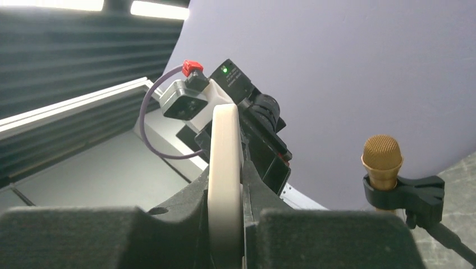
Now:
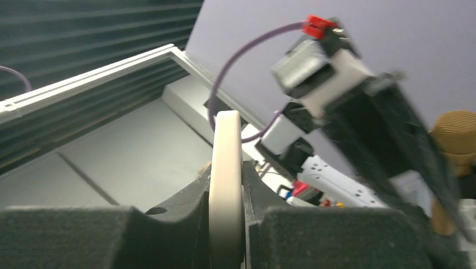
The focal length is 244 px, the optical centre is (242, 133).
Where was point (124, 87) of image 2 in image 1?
[94, 118]
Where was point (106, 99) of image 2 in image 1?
[73, 130]
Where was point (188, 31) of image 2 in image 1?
[162, 66]
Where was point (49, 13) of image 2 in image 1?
[19, 43]
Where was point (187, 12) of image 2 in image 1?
[162, 48]
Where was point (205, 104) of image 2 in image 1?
[177, 134]
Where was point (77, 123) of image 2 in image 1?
[38, 154]
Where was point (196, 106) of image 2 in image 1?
[168, 137]
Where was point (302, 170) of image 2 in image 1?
hidden
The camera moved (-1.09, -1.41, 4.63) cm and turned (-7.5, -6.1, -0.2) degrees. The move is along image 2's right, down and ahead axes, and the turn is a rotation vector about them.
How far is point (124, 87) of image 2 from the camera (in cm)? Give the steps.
Same point in image 1: (94, 118)
Lens distortion: small
Corrected for the turn = (94, 118) rotated by (7.5, 6.1, 0.2) degrees = (126, 87)
Disparity in x = 126 − 124 = 2 px, too small to triangulate
Depth by eye ≈ 320.5 cm
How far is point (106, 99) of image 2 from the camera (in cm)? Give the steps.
Same point in image 1: (73, 130)
Lens distortion: small
Corrected for the turn = (73, 130) rotated by (7.5, 6.1, 0.2) degrees = (108, 99)
Disparity in x = 108 − 106 = 2 px, too small to triangulate
Depth by eye ≈ 310.2 cm
